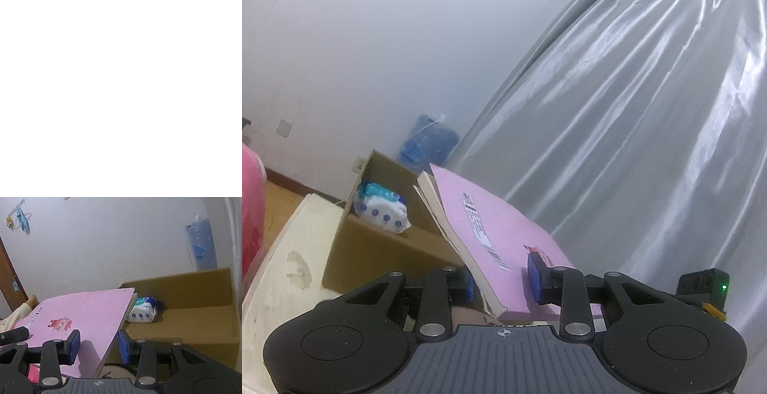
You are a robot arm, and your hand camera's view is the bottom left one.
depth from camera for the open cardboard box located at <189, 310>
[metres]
0.478 m

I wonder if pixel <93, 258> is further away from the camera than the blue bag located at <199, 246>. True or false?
True

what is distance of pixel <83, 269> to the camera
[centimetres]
158.7 cm

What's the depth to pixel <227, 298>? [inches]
15.8 in

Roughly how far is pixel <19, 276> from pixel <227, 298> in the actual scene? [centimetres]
239.3 cm

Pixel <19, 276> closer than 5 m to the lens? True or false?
True

